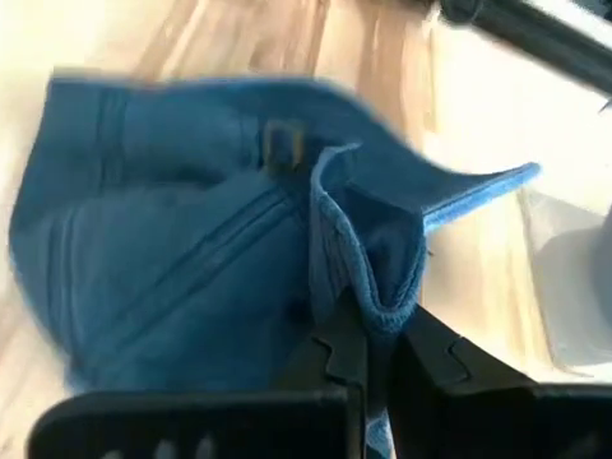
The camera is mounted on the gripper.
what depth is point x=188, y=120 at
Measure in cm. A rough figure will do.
20cm
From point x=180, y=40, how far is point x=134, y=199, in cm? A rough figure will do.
13cm
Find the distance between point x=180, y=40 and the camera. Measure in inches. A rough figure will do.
10in
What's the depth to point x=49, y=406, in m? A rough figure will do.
0.15m
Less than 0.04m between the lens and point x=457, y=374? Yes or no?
no
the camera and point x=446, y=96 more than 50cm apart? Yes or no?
no
